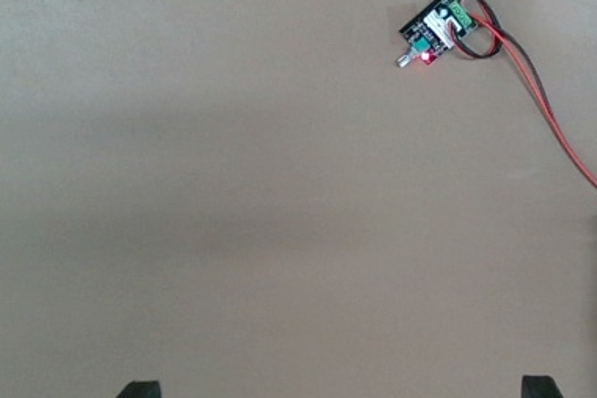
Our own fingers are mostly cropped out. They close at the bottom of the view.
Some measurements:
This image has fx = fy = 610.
- Which way, and how far, should the hand shift sideways to be centered on the small circuit board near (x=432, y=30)?
- Right 1.9 inches
- In the gripper's frame of reference, is the small circuit board up or down from the jaws' axis, and how much?
- Up 5.4 inches
- how much further does the gripper need to advance to be level with the small circuit board
- About 12.5 inches
